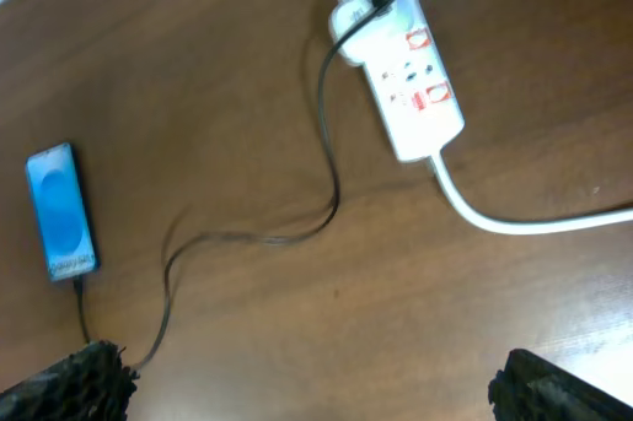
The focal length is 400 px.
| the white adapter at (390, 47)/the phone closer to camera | The white adapter. |
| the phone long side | 16cm. |
